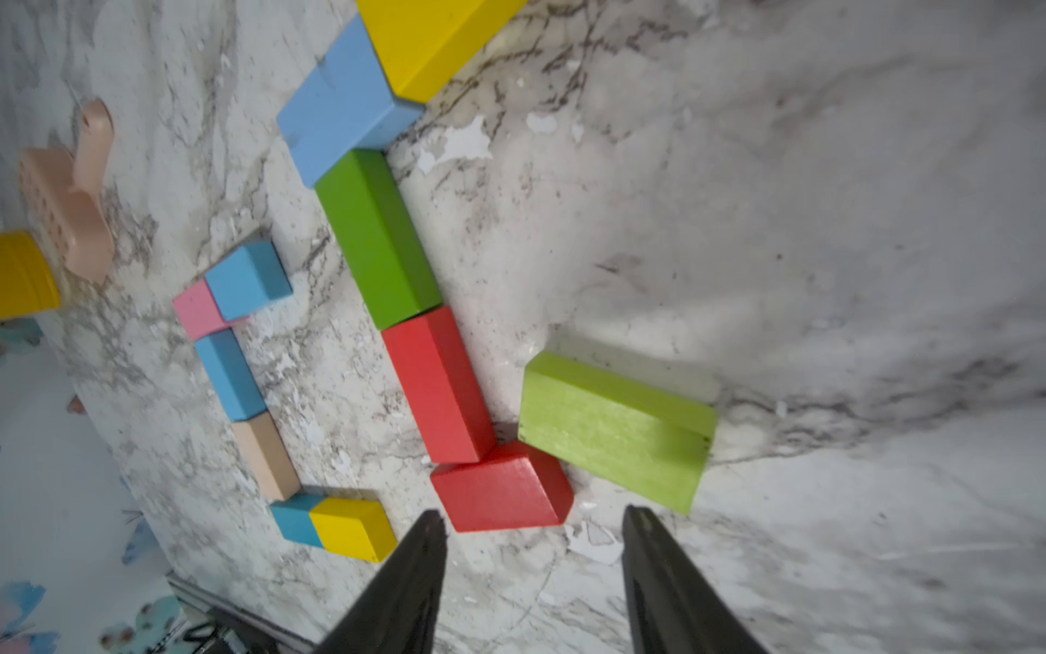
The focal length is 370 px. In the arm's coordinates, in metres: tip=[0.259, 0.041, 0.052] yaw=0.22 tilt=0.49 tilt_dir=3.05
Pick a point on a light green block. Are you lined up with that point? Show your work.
Light green block: at (614, 430)
Where the gripper would land: (573, 454)
Error right in the image ≈ 0.012 m
Error up in the image ≈ 0.013 m
Image right, in the arm's axes = (cos(yaw), sin(yaw)) = (cos(0.22), sin(0.22)) = (0.976, 0.218)
Image up, in the arm's axes = (-sin(yaw), cos(yaw)) = (-0.218, 0.976)
Move = error right × image right + error up × image up = 0.012 × (0.976, 0.218) + 0.013 × (-0.218, 0.976) = (0.009, 0.015) m
Target = tip + move = (0.259, 0.041) + (0.009, 0.015) = (0.268, 0.056) m
Distance to move = √(0.009² + 0.015²) = 0.017 m
Lined up (within 0.02 m)? 0.017 < 0.02, so yes
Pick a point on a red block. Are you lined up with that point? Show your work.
Red block: at (439, 386)
Where the gripper would land: (573, 454)
Error right in the image ≈ -0.058 m
Error up in the image ≈ 0.010 m
Image right, in the arm's axes = (cos(yaw), sin(yaw)) = (cos(0.22), sin(0.22)) = (0.976, 0.218)
Image up, in the arm's axes = (-sin(yaw), cos(yaw)) = (-0.218, 0.976)
Move = error right × image right + error up × image up = -0.058 × (0.976, 0.218) + 0.010 × (-0.218, 0.976) = (-0.059, -0.003) m
Target = tip + move = (0.259, 0.041) + (-0.059, -0.003) = (0.200, 0.038) m
Distance to move = √((-0.059)² + (-0.003)²) = 0.059 m
Lined up (within 0.02 m)? 0.059 ≥ 0.02, so no
